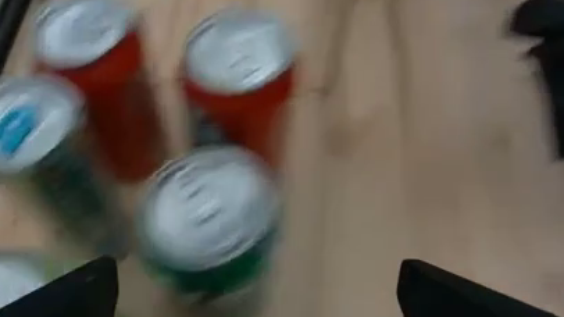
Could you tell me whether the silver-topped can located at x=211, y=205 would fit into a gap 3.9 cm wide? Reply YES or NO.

NO

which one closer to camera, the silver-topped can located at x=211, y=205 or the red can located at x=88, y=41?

the silver-topped can

